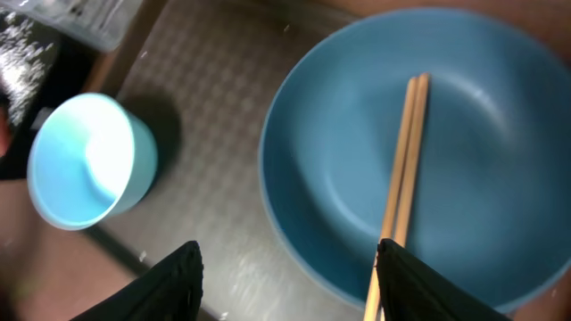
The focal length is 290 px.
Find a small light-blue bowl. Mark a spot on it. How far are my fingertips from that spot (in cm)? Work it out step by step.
Where the fingertips would meet: pixel (282, 265), depth: about 9.5 cm
Small light-blue bowl: pixel (92, 161), depth: about 30.7 cm
Forward = object depth - fingertip depth = 30.7 - 9.5 = 21.2 cm
Right of the fingertips: about -20.4 cm
Down from the fingertips: about -3.2 cm
Distance = sqrt(forward^2 + right^2 + down^2) = sqrt(21.2^2 + (-20.4)^2 + (-3.2)^2) = 29.6 cm
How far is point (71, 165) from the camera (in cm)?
29.8
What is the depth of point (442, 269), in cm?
20.1
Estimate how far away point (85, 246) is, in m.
0.304
